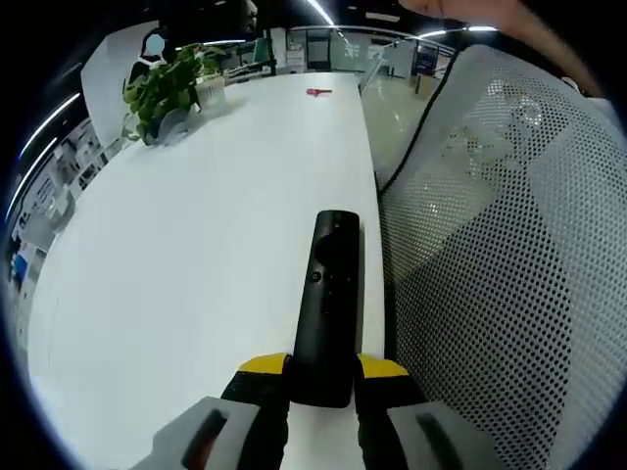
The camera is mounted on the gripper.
- Can you tell how far the surface at (207,320) is from the camera in metres?
- Roughly 0.139 m.
- I'd like to know the distance between the surface at (216,103) and the surface at (375,218). Give it in metres.
- Roughly 0.604 m.
- For this image, determine the depth of the surface at (375,218). Give it in metres.
- Roughly 0.193 m.
- From the camera's point of view, is the surface at (158,191) or the surface at (300,408) farther away?
- The surface at (158,191).
- Range to the surface at (214,314) in metres?
- Roughly 0.142 m.
- whether the surface at (223,176) is farther from the viewer than the surface at (216,103)
Reply YES or NO.
- NO.
